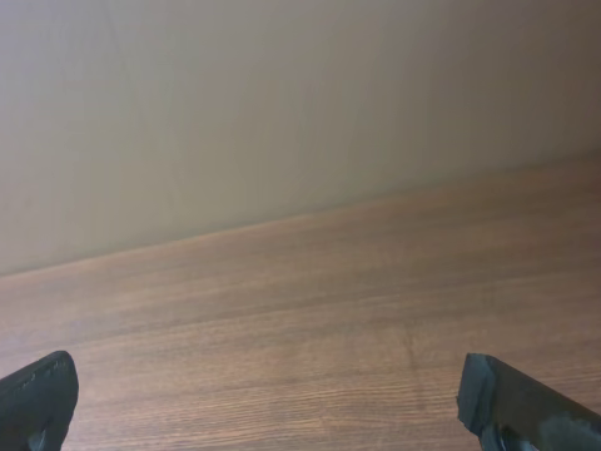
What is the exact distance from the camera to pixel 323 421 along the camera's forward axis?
0.298 m

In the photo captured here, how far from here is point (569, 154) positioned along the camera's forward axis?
2.011 ft

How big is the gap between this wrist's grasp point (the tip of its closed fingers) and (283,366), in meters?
0.277

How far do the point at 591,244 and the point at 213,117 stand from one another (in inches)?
18.85

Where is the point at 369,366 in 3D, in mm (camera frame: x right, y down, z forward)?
(56, 115, 336)

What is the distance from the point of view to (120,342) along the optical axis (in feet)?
1.431

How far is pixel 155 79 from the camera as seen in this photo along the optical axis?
1.826 ft

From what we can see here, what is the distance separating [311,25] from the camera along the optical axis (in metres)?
0.532

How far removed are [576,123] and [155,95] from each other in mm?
598

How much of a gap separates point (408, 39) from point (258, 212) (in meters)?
0.325

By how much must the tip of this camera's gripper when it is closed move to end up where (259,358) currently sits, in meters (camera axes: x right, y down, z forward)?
(-0.031, 0.088, 0.276)

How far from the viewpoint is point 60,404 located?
0.276ft

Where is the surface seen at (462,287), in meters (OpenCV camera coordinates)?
(0.156, 0.060, 0.401)

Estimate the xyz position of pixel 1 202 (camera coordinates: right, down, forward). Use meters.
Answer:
(-0.491, -0.038, 0.633)

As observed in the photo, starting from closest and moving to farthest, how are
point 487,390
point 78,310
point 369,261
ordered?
point 487,390 → point 369,261 → point 78,310

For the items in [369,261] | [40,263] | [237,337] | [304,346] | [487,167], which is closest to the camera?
[304,346]

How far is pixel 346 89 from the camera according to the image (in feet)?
1.868

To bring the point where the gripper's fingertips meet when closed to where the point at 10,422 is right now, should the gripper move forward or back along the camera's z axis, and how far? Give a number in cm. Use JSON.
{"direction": "back", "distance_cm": 2.7}

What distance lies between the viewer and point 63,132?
58.6 cm

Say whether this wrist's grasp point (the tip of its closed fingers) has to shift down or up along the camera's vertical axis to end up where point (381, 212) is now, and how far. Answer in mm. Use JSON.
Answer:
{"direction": "up", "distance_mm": 53}

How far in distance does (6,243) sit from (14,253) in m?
0.021

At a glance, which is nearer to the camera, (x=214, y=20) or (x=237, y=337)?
(x=237, y=337)

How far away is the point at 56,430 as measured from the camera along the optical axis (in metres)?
0.083

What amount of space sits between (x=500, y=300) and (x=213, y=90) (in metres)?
0.440

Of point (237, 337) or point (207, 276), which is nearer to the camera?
point (237, 337)

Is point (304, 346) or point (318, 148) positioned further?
point (318, 148)

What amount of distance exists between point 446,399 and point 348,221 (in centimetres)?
31.5
